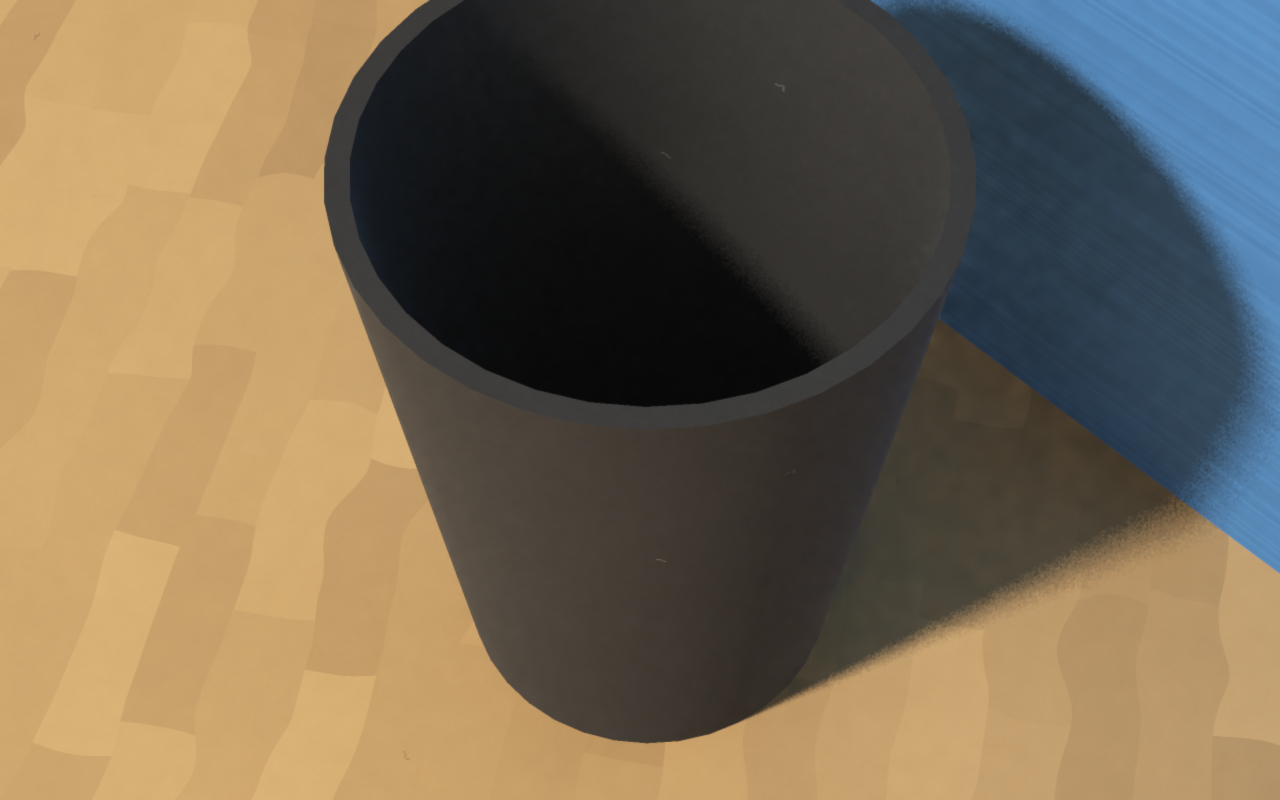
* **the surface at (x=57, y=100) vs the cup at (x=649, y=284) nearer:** The cup at (x=649, y=284)
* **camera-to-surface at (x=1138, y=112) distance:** 314 mm
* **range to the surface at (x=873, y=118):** 295 mm
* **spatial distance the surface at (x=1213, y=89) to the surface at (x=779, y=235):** 61 mm
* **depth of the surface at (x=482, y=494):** 280 mm
